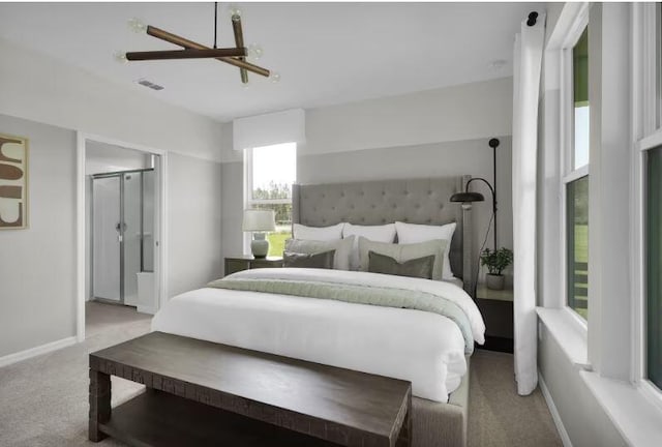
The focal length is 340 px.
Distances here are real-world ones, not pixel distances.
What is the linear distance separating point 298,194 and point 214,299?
7.32 feet

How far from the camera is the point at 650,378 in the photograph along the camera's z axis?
3.91 feet

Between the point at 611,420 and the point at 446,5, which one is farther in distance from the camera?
the point at 446,5

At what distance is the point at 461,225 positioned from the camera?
3340mm

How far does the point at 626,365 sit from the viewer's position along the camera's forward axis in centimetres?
126

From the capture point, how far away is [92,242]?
5039mm

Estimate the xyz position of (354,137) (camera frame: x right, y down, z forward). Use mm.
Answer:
(276, -1024, 4008)

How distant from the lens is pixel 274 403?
1.30m

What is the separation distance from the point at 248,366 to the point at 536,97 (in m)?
2.40

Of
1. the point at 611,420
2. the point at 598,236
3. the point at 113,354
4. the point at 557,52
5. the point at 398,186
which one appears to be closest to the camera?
the point at 611,420

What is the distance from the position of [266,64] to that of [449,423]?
304cm

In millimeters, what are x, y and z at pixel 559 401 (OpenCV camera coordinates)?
(1258, 984, 1864)

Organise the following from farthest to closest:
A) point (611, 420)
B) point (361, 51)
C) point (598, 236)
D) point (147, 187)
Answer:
point (147, 187), point (361, 51), point (598, 236), point (611, 420)

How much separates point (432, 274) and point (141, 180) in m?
3.96

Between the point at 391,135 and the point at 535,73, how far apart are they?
5.60ft

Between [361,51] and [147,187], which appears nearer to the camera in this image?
[361,51]

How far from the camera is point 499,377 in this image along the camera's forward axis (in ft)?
8.15

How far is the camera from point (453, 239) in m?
3.36

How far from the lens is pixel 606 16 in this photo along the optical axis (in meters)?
1.29

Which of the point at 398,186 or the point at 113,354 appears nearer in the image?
the point at 113,354

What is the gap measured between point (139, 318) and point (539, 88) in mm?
4611

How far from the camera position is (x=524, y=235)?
7.45ft

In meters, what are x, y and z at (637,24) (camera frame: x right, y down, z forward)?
(1.11, -0.72, 1.22)
